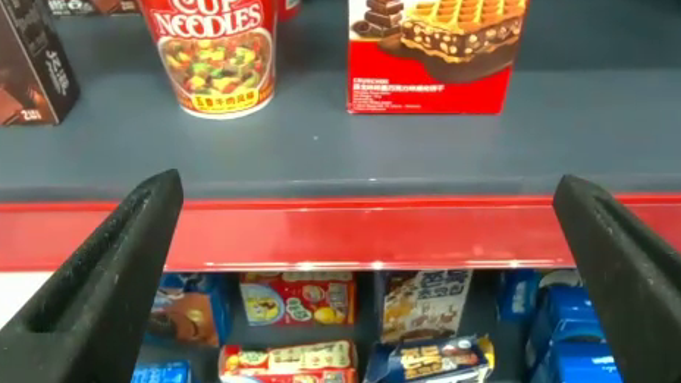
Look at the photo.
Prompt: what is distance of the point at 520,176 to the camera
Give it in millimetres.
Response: The camera is 257 mm from the point at 520,176.

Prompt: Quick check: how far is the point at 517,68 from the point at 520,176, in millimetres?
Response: They're about 119 mm apart.

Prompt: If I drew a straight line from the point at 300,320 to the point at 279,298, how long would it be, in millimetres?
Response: ~46 mm

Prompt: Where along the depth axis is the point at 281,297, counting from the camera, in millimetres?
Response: Its depth is about 577 mm.

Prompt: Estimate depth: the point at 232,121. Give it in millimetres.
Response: Somewhere near 295 mm.

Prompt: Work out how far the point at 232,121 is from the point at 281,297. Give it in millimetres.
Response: Approximately 330 mm.

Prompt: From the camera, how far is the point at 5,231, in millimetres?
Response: Close to 246 mm.

